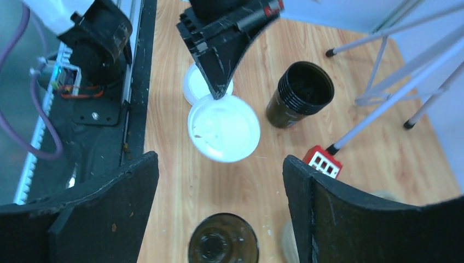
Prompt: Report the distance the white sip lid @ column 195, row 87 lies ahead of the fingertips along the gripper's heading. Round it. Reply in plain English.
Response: The forward distance from the fingertips along the tool axis to the white sip lid @ column 195, row 87 is 0.25 m.

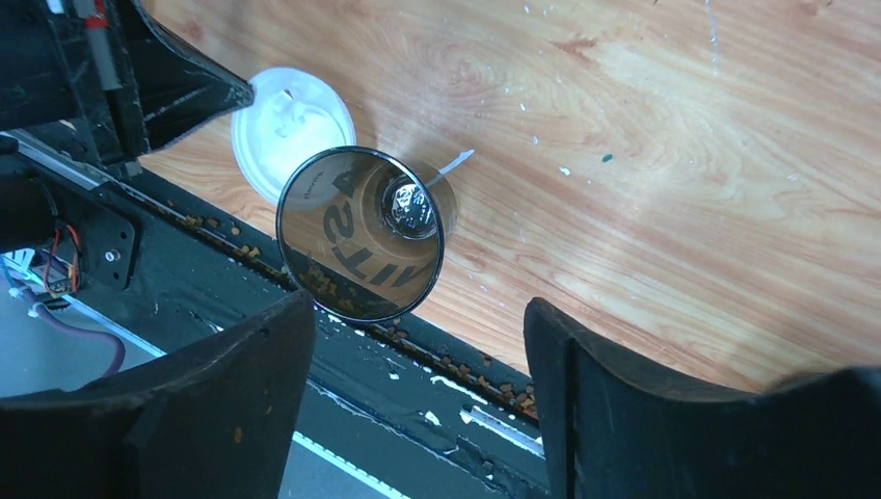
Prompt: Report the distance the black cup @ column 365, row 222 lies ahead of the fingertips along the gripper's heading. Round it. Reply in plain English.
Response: The forward distance from the fingertips along the tool axis to the black cup @ column 365, row 222 is 0.11 m.

